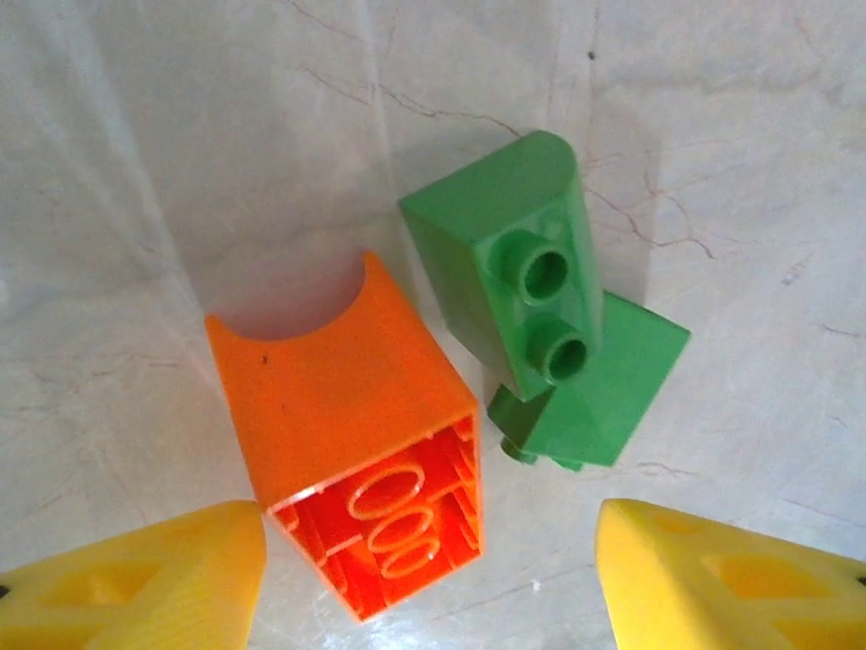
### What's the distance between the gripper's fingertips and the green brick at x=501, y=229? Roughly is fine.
About 53 millimeters.

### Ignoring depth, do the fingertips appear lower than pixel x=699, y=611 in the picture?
No.

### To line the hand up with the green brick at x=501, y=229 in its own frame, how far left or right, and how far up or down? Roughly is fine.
Right by 10 millimeters, up by 52 millimeters.

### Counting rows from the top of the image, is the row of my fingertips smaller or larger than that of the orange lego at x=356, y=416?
Larger.

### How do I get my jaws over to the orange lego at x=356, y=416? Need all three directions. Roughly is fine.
Left by 10 millimeters, up by 31 millimeters, back by 11 millimeters.

